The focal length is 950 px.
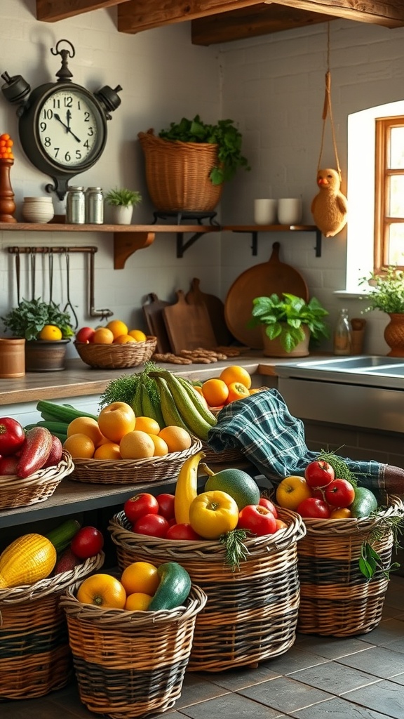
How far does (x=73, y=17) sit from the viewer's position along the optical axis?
468 centimetres

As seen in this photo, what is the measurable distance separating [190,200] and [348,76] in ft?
3.34

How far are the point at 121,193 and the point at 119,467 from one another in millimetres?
2308

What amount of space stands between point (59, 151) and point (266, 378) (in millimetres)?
1496

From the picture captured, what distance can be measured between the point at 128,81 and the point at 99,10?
0.38 m

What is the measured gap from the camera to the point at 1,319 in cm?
449

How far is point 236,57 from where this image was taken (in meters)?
5.33

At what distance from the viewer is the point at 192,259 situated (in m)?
5.41

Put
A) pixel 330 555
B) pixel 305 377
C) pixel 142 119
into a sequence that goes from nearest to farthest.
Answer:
pixel 330 555, pixel 305 377, pixel 142 119

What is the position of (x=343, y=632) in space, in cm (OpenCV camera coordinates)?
(46, 88, 305)

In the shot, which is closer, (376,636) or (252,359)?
(376,636)

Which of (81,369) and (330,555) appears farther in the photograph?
(81,369)

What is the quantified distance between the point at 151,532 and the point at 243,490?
0.96 feet

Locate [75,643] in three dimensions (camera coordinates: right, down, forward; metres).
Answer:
(-0.34, 0.76, 2.52)

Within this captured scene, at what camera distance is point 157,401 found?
310 cm

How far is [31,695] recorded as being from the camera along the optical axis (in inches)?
103

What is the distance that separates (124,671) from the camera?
247 cm

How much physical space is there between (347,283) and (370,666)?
2520 mm

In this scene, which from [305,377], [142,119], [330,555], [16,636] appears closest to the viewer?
[16,636]

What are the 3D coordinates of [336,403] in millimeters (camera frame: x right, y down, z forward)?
(588, 192, 4145)

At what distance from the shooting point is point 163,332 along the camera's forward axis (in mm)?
5168

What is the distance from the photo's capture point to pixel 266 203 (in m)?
5.09

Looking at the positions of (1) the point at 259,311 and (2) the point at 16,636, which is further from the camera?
(1) the point at 259,311
